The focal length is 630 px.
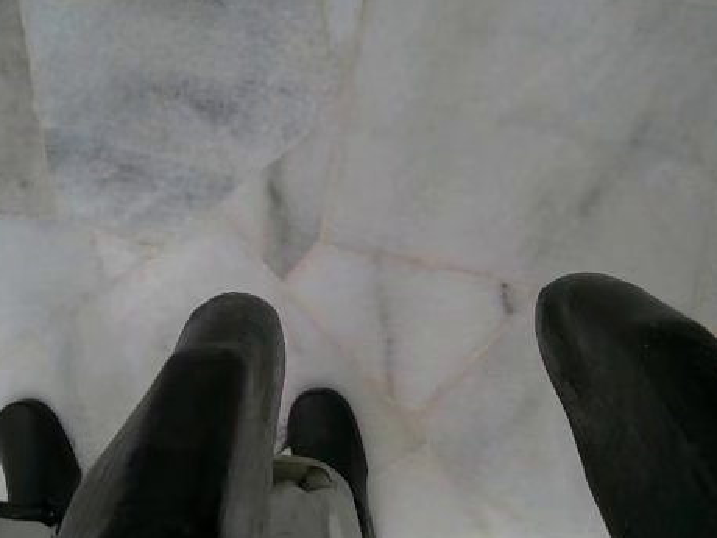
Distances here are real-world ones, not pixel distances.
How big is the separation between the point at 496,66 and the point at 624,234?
0.216 meters

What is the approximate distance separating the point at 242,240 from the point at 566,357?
57.9cm

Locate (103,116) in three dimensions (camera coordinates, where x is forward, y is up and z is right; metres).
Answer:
(0.656, 0.159, -0.268)

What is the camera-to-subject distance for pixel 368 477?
640 millimetres

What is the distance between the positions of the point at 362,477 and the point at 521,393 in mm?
182

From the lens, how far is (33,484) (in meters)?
0.596

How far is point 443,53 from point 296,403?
389 mm

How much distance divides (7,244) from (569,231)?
586 mm

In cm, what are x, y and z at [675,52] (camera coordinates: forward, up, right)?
(65.9, 22.1, 32.4)

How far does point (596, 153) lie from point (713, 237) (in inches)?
5.75

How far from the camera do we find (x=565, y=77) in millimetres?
658

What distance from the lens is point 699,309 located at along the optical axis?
648mm

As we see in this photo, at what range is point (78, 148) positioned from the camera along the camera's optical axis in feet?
2.149

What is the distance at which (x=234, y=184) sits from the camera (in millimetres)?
652

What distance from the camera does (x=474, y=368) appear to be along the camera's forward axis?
64.2 centimetres

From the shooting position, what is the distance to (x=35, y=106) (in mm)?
658

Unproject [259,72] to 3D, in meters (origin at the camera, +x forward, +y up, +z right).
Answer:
(0.657, 0.203, -0.103)

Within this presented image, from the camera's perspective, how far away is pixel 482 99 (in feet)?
2.154
